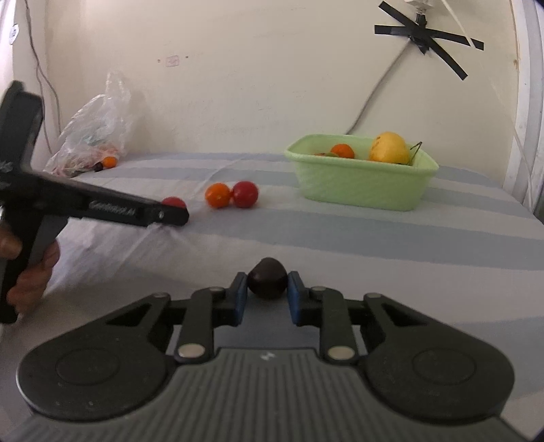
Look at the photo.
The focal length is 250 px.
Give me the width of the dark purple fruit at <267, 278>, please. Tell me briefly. Maybe 22 millimetres.
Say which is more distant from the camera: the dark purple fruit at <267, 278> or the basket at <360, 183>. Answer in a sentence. The basket is farther.
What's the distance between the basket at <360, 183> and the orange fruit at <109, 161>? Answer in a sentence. They're about 524 millimetres apart.
